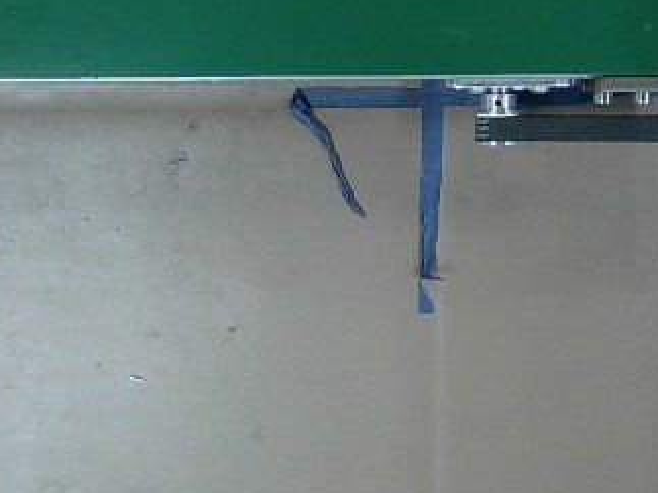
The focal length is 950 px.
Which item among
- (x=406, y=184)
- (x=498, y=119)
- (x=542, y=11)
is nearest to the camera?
(x=542, y=11)

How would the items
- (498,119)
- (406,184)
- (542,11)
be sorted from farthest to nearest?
(406,184), (498,119), (542,11)

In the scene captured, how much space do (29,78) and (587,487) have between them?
31.6 cm

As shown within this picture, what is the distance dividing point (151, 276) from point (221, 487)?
4.31 inches

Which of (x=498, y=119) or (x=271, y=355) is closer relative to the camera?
(x=498, y=119)

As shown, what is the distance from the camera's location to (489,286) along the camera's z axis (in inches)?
17.58

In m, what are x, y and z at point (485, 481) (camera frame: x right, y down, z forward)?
(0.076, 0.114, 0.462)

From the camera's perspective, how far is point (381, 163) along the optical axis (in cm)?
44.0

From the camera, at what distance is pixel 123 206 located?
44.9 cm

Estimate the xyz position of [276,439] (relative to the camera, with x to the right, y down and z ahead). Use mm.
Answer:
(-26, 93, 463)

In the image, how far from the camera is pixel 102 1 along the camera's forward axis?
14.39 inches

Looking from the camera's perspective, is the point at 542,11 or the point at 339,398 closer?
the point at 542,11

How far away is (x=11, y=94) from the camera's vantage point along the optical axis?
17.44 inches

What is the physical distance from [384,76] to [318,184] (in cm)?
9.0

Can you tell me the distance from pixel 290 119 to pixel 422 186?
0.069 m

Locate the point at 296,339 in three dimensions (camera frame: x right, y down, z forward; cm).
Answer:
(-1.6, 4.4, 45.5)

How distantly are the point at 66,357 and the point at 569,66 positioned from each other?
0.889ft

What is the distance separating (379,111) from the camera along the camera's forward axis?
1.430 feet

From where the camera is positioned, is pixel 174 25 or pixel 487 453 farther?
pixel 487 453

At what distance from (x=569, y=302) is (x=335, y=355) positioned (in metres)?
0.114

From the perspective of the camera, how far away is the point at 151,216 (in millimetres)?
449

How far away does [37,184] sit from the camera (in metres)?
0.449

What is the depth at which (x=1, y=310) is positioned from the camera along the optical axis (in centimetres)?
46.0
